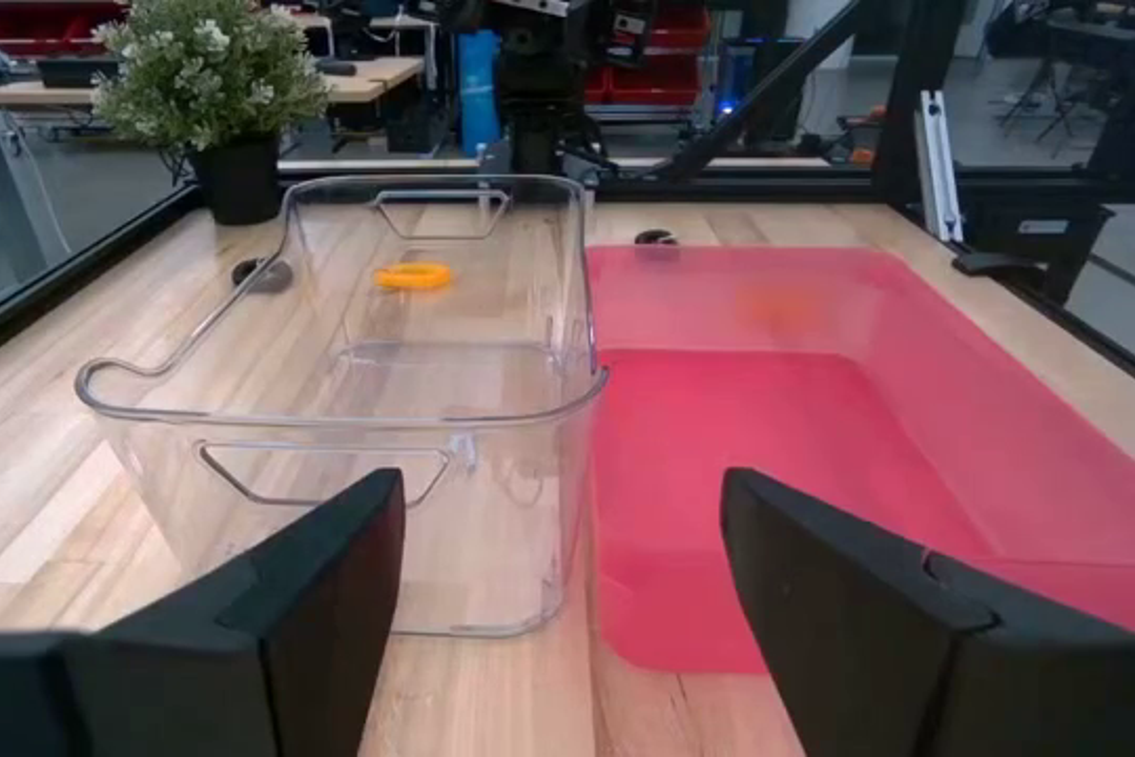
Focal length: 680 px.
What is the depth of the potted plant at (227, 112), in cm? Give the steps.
True size ≈ 19.4 cm
Opposite edges: (95, 112), (320, 112)
Size in pixels = 320 - 95 = 225 px
Distance from the camera = focal length · true size / size in pixels = 680 · 19.4 / 225 = 58.6 cm
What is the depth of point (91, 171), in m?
3.78
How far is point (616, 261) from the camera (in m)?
0.42
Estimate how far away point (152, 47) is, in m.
0.57
